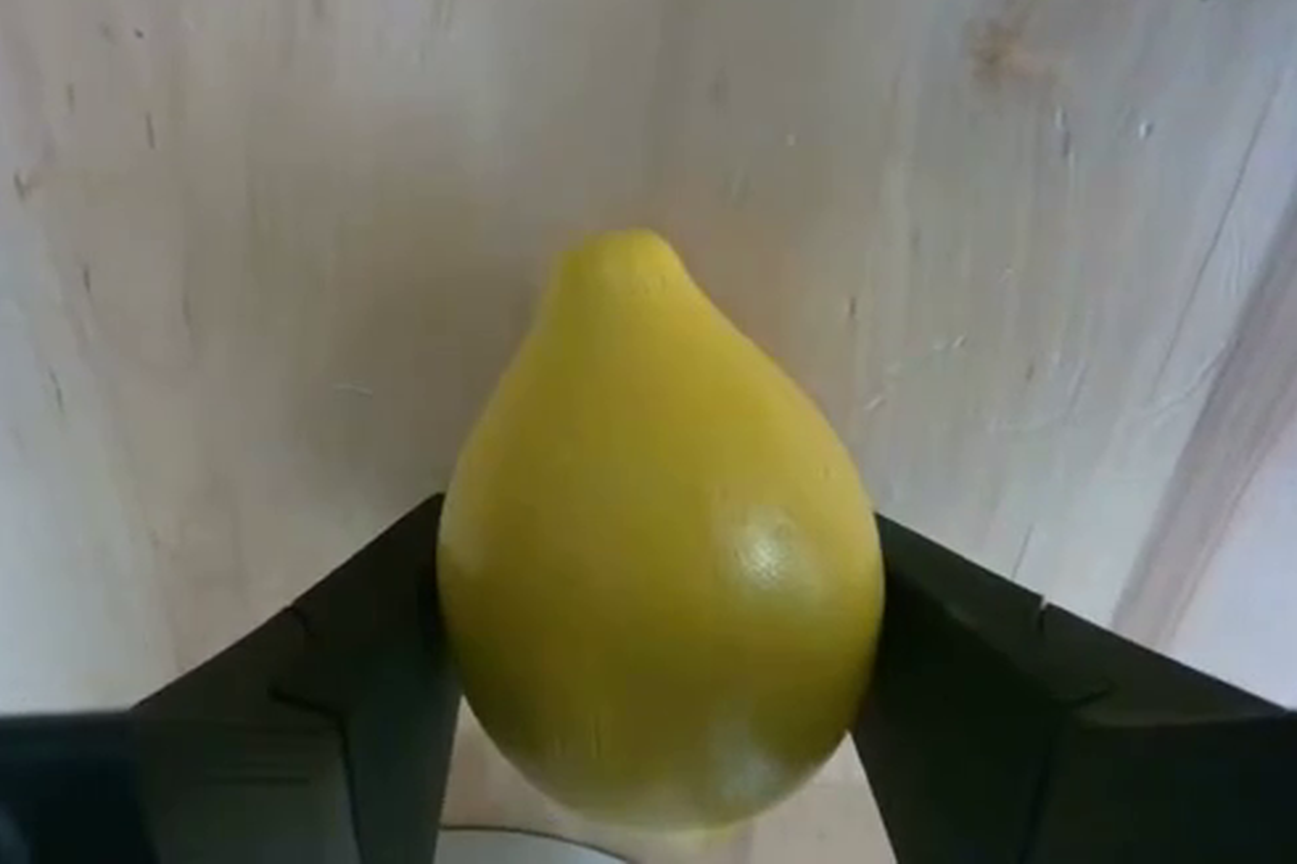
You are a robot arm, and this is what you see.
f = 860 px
Q: open gripper how much for the toy lemon at 659,572 (centimetres)? Number only.
A: 4.7
Q: Let me know the depth of the toy lemon at 659,572. Give it in centimetres. Number only.
A: 7.3
